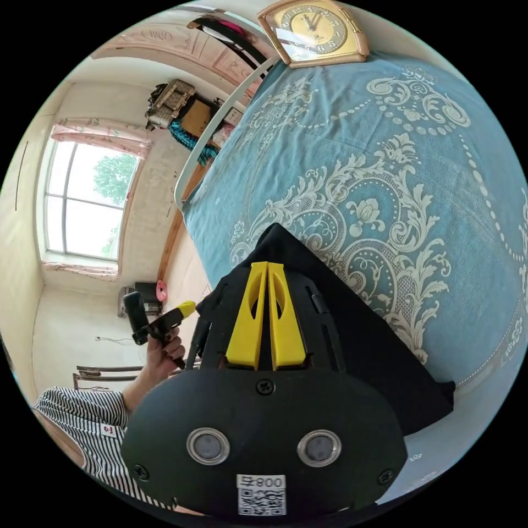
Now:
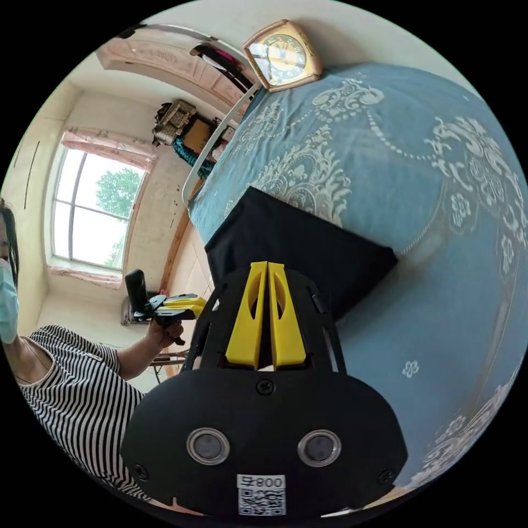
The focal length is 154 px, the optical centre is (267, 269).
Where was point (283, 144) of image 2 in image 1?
[330, 146]
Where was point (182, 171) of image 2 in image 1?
[181, 156]
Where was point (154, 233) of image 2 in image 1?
[150, 223]
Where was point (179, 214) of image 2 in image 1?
[176, 202]
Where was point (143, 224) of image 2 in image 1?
[138, 214]
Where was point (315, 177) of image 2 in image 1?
[399, 236]
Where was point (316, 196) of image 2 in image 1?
[398, 276]
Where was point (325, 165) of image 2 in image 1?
[417, 219]
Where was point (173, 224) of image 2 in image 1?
[170, 213]
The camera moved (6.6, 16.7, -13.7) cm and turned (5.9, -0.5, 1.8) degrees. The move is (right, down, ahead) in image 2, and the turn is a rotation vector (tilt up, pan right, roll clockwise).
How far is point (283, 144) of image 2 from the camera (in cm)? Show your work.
Same point in image 1: (330, 146)
Lens distortion: too large to triangulate
Depth by eye ≈ 38.0 cm
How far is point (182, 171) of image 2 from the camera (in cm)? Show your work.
Same point in image 1: (181, 156)
Lens distortion: too large to triangulate
Depth by eye ≈ 228.1 cm
